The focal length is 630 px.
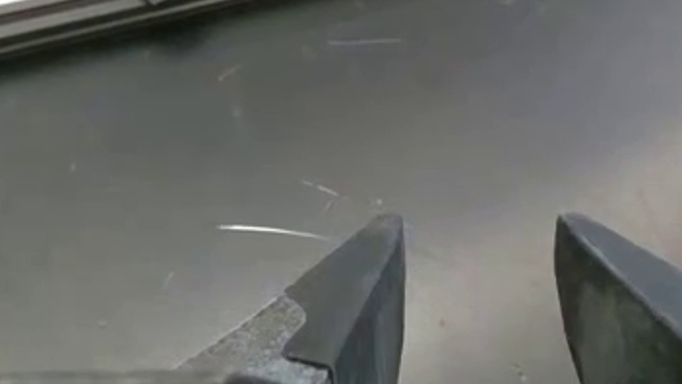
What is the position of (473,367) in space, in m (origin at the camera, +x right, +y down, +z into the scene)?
(0.059, 0.077, 0.277)

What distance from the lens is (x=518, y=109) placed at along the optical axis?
0.331m

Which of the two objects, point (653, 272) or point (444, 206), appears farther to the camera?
point (444, 206)

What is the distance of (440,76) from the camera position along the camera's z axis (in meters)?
0.340

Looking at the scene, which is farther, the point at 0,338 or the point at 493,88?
the point at 493,88

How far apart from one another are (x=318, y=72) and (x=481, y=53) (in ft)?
0.308

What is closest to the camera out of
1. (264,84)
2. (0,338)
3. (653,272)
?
(653,272)

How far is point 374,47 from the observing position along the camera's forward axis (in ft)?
1.147

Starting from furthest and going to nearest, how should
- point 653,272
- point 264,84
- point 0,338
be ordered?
point 264,84 > point 0,338 > point 653,272

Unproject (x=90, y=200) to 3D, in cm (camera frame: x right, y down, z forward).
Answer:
(-11.2, 0.3, 30.1)

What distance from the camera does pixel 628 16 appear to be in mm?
373

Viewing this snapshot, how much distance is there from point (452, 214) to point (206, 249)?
0.375ft

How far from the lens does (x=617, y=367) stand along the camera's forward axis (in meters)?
0.078

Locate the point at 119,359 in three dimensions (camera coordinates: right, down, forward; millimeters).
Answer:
(-88, 66, 271)

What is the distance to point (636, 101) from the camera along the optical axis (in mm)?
338

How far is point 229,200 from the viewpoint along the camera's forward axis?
1.001 ft

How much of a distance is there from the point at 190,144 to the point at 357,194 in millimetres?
85

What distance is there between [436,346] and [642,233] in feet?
0.390

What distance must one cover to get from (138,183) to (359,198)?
0.103m

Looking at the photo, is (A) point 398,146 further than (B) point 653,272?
Yes

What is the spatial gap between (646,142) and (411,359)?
17.4 centimetres

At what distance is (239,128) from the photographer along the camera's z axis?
1.058 feet

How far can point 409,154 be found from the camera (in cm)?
31.7
